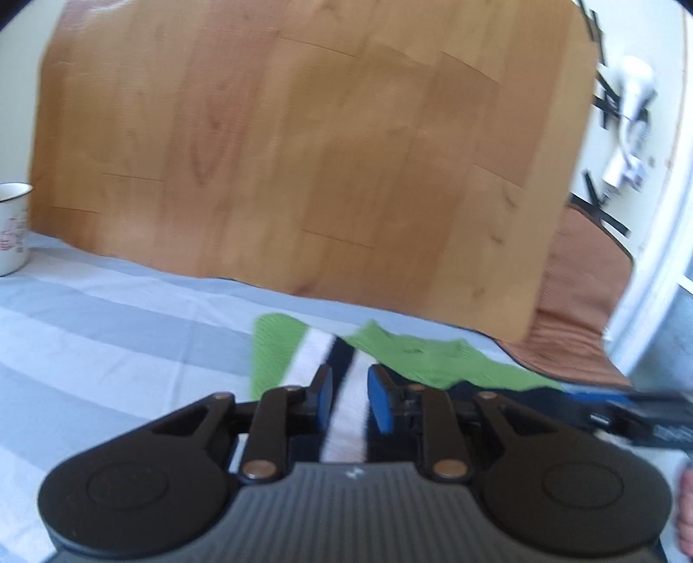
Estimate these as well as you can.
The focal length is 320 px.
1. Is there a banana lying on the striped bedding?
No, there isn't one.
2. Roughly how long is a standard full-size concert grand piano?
A concert grand piano is roughly 2.7 metres, or about 9 feet, long.
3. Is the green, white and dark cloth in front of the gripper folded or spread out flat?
The cloth is folded into a bundle.
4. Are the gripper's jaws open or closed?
Open, with a gap between them
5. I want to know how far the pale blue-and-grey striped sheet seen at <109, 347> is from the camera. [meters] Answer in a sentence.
The range from the camera to the pale blue-and-grey striped sheet seen at <109, 347> is 0.189 meters.
